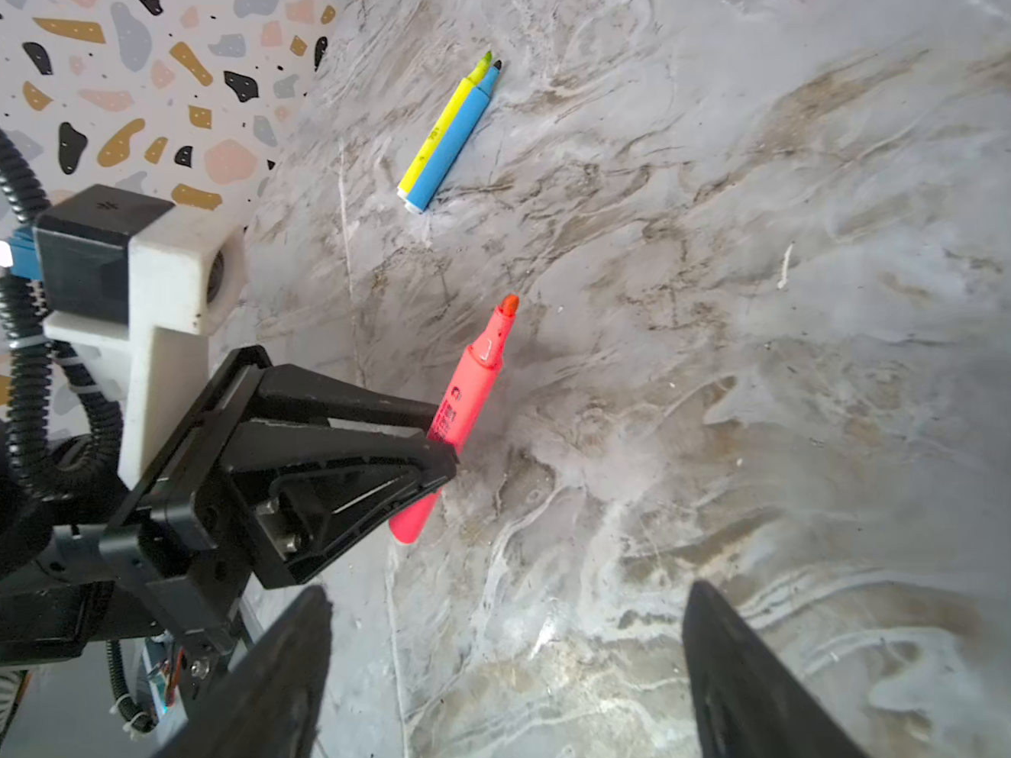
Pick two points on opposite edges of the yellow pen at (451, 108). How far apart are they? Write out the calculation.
Actual size: about 12.2 cm
Edge pixels: (398, 193), (489, 51)
Size in the image = sqrt((489 - 398)^2 + (193 - 51)^2) = 169 px
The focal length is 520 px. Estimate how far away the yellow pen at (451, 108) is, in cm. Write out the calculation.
Depth = focal length * actual size / size in the image = 520 * 12.2 / 169 = 37.5 cm
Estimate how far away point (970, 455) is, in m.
0.159
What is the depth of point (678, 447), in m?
0.216
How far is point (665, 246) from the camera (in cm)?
25.0
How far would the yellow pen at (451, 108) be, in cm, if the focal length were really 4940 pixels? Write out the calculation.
Depth = focal length * actual size / size in the image = 4940 * 12.2 / 169 = 356.6 cm
